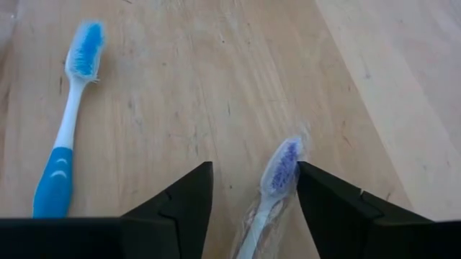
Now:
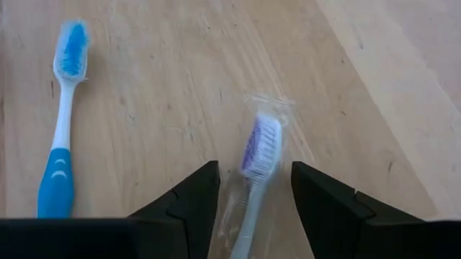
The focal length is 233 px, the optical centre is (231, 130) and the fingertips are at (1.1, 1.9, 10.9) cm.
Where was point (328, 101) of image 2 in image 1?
[333, 125]
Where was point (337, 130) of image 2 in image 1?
[339, 155]
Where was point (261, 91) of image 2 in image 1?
[268, 109]
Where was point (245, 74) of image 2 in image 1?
[255, 92]
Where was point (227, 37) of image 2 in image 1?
[240, 52]
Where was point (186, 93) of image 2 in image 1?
[194, 104]
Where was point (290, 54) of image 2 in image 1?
[299, 77]
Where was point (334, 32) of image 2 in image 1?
[343, 60]
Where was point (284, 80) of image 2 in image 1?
[292, 102]
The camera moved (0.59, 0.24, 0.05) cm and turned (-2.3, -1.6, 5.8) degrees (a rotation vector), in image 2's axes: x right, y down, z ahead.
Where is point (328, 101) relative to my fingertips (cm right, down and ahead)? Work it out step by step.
Same point in image 1: (333, 125)
Lens distortion: small
Corrected for the turn = (333, 125) rotated by (2.3, 1.6, -5.8) degrees = (340, 105)
Disparity in x = 340 - 328 = 12 px
Pixels from centre = 340 - 231 = 109 px
Depth = (focal length · move right - pixels from centre · move ahead) / disparity = (233 · 0.59 - 109 · 0.05) / 12 = (137.47 - 5.45) / 12 = 132.02 / 12 = 11.0 cm
Right of the camera = (x - centre x) · depth / focal length = (328 - 231) · 11.0 / 233 = 4.6 cm
Down from the camera = (y - centre y) · depth / focal length = (101 - 130) · 11.0 / 233 = -1.4 cm
From the fingertips = (right, down, depth) - fingertips = (4.6, -1.4, 11.0) - (1.1, 1.9, 10.9) = (3.5, -3.3, 0.1) cm
Would the fingertips close on that exact spot? no
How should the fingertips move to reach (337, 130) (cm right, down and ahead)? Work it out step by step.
Same point in image 1: (339, 155)
Lens distortion: small
Corrected for the turn = (339, 155) rotated by (2.3, 1.6, -5.8) degrees = (348, 134)
Disparity in x = 348 - 337 = 11 px
Pixels from centre = 348 - 231 = 117 px
Depth = (focal length · move right - pixels from centre · move ahead) / disparity = (233 · 0.59 - 117 · 0.05) / 11 = (137.47 - 5.85) / 11 = 131.62 / 11 = 12.0 cm
Right of the camera = (x - centre x) · depth / focal length = (337 - 231) · 12.0 / 233 = 5.5 cm
Down from the camera = (y - centre y) · depth / focal length = (130 - 130) · 12.0 / 233 = 0.0 cm
From the fingertips = (right, down, depth) - fingertips = (5.5, 0.0, 12.0) - (1.1, 1.9, 10.9) = (4.4, -1.9, 1.1) cm
Would the fingertips close on that exact spot? no
